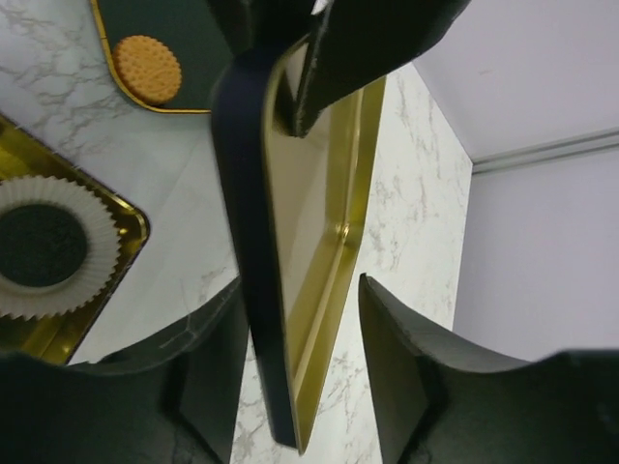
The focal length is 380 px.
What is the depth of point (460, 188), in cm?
71.6
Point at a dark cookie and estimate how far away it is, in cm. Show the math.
Pixel: (34, 246)
Endpoints: (44, 204), (44, 285)
Apparent size = 285 - 204 = 81 px
Real size ≈ 4.6 cm
Distance = focal length * real size / apparent size = 380 * 4.6 / 81 = 21.6 cm
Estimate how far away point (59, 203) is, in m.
0.214
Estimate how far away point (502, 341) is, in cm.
60.9
